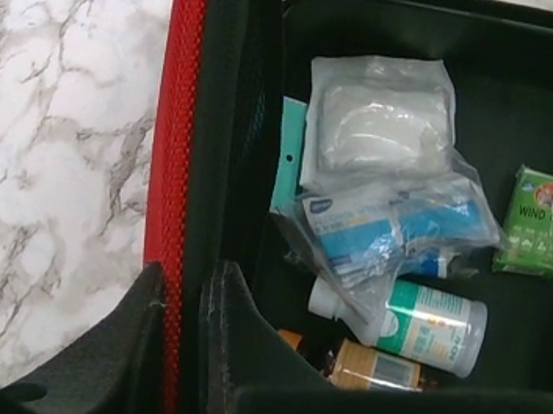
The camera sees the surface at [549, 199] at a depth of 37.8 cm.
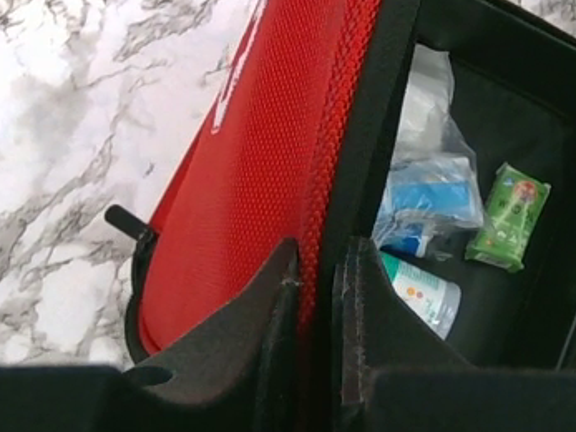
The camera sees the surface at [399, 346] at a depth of 8.5 cm.
